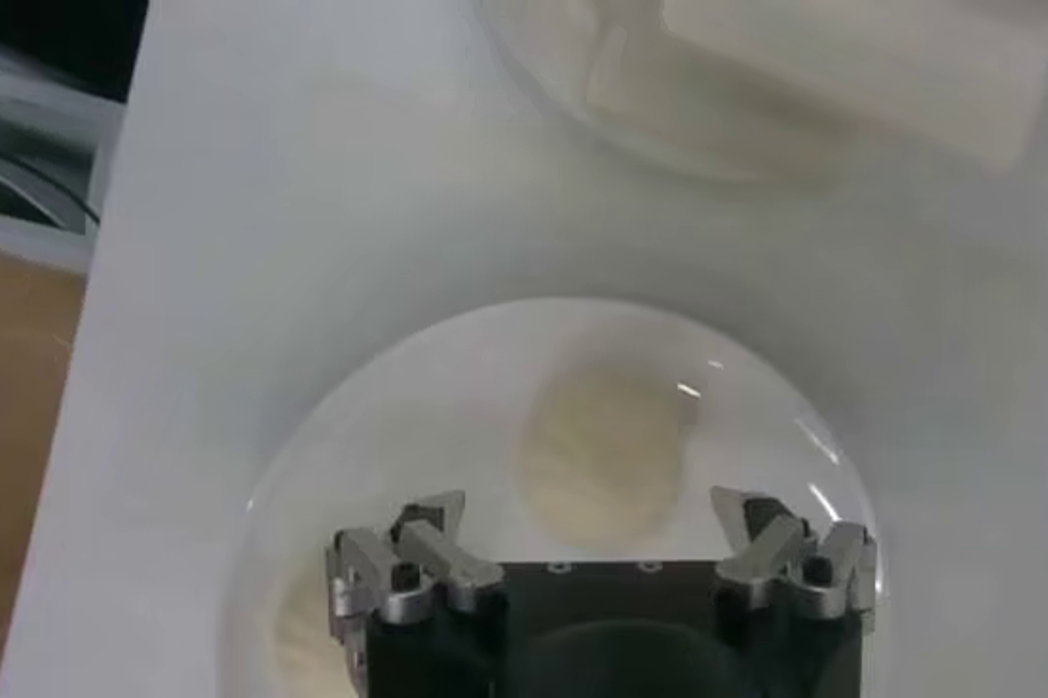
[request] Give your best guess for how wide the baozi is.
[reply] About 0.079 meters.
[request] Could you estimate how far the baozi is from the camera?
[reply] About 0.301 meters.
